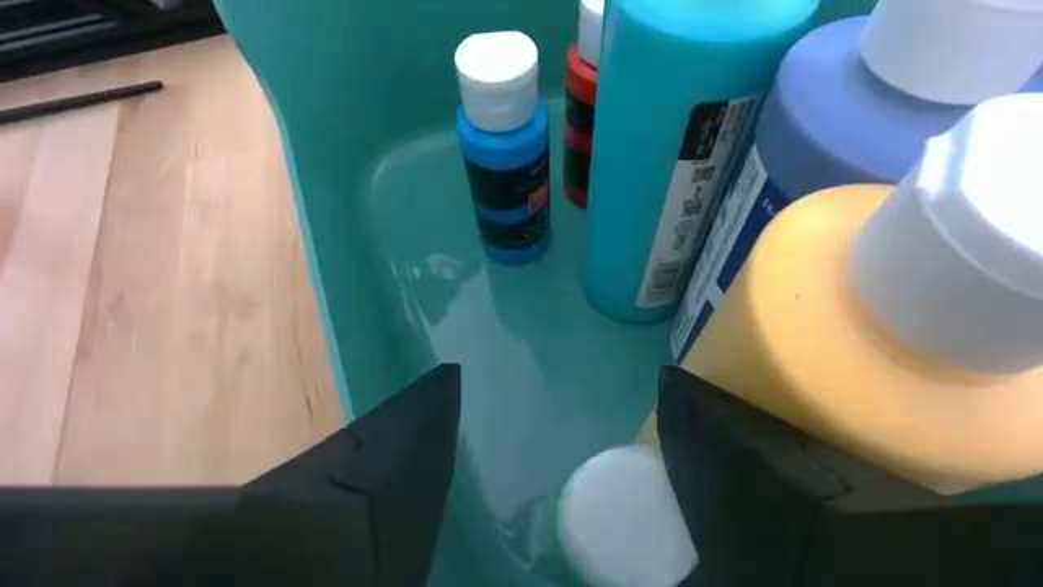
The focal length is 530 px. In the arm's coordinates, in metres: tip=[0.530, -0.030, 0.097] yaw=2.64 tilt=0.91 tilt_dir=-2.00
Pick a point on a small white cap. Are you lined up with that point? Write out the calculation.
Small white cap: at (620, 514)
Where the gripper would land if lowered vertically: (570, 489)
Gap right in the picture ≈ 0.009 m
Gap up in the picture ≈ -0.025 m
Picture right, in the arm's axes = (cos(yaw), sin(yaw)) = (cos(2.64), sin(2.64)) = (-0.877, 0.481)
Picture up, in the arm's axes = (-sin(yaw), cos(yaw)) = (-0.481, -0.877)
Move = gap right × picture right + gap up × picture up = 0.009 × (-0.877, 0.481) + (-0.025) × (-0.481, -0.877) = (0.004, 0.026) m
Target = tip + move = (0.530, -0.030) + (0.004, 0.026) = (0.534, -0.004) m
Distance to move = √(0.004² + 0.026²) = 0.026 m
Lined up (within 0.02 m)? 0.026 ≥ 0.02, so no
